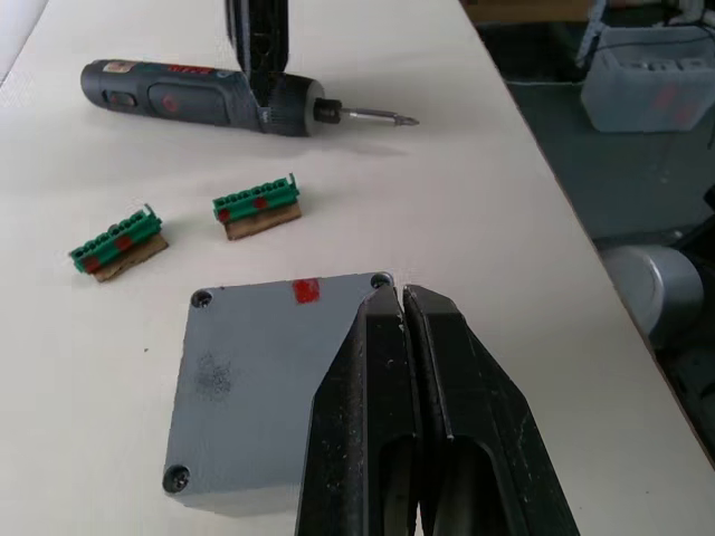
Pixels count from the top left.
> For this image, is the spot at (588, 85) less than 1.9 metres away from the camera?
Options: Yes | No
Yes
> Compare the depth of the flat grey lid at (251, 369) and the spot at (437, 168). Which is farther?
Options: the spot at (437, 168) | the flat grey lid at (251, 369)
the spot at (437, 168)
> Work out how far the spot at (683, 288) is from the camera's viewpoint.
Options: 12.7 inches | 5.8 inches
12.7 inches
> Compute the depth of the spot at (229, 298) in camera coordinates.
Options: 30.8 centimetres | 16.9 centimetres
16.9 centimetres
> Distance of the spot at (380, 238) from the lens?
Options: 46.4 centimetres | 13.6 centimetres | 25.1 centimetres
25.1 centimetres
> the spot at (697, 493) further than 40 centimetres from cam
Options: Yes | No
No
